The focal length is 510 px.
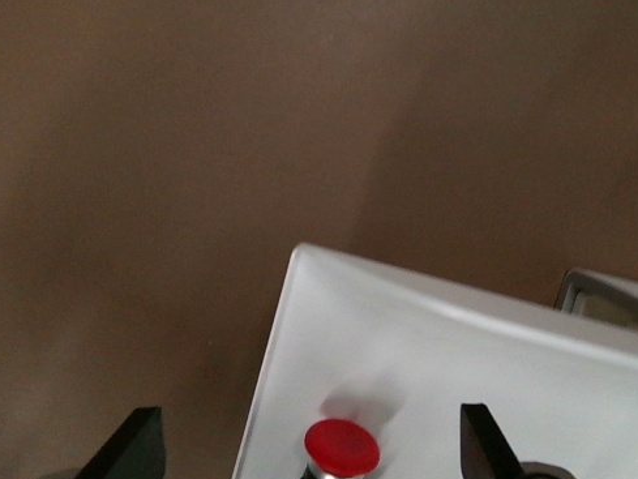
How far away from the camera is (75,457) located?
0.436m

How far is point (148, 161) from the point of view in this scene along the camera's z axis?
0.386 meters

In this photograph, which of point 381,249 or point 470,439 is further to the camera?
point 381,249

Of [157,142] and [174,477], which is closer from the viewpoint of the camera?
[157,142]

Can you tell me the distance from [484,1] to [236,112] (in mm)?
201

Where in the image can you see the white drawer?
(474, 372)

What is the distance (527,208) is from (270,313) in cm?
22.3

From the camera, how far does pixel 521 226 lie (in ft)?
1.305

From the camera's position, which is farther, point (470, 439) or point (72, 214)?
point (72, 214)

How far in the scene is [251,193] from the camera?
0.392 meters

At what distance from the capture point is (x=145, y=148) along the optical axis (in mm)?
384

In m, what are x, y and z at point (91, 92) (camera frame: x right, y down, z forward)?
(-0.167, -0.108, 0.375)

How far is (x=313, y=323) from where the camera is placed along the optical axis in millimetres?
265

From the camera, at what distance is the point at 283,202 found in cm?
39.4

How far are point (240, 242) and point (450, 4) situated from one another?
0.783 ft

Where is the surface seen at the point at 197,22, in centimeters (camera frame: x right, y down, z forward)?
(-8.8, -15.7, 36.5)

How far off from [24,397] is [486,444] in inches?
16.56

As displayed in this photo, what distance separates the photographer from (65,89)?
0.375m
